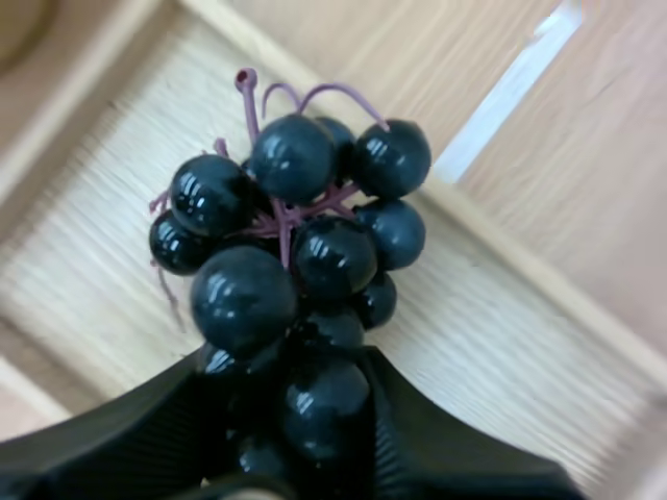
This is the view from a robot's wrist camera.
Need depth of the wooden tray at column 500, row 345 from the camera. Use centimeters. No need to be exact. 18
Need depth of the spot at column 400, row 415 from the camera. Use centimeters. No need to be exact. 8
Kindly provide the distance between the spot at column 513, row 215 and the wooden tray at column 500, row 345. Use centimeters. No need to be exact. 6
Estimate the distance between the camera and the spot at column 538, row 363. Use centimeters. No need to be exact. 18
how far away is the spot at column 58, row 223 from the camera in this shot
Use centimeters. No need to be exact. 18
